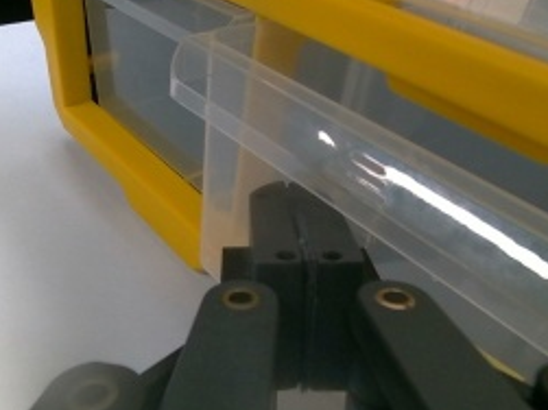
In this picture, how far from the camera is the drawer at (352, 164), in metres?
About 0.079 metres.

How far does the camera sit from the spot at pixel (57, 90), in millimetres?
About 230 millimetres.

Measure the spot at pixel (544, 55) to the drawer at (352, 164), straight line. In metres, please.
About 0.041 metres.

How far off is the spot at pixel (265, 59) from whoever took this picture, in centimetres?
About 11.1 centimetres.

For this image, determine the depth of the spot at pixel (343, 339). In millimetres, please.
About 79 millimetres.

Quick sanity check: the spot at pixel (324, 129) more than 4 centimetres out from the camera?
Yep.

